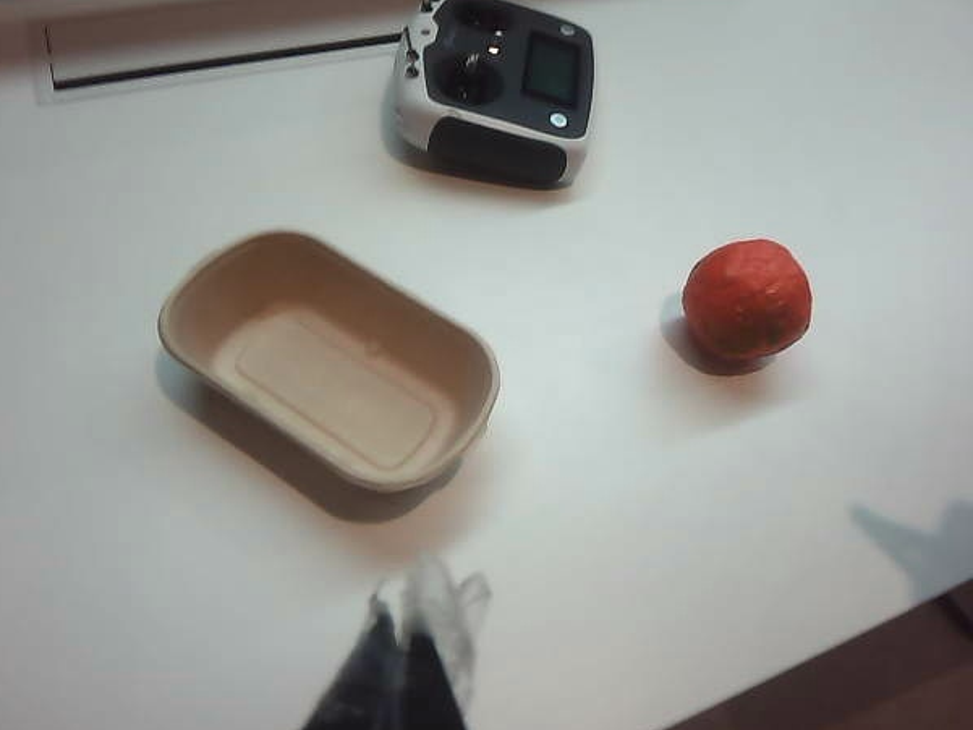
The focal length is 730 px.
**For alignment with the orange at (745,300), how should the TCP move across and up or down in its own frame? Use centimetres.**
Right: 17cm and down: 10cm.

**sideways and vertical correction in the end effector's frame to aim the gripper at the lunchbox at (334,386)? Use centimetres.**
Left: 7cm and down: 15cm.

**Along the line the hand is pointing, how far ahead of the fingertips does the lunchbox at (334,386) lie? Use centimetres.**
31cm.

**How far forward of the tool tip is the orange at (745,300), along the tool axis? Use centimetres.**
33cm.

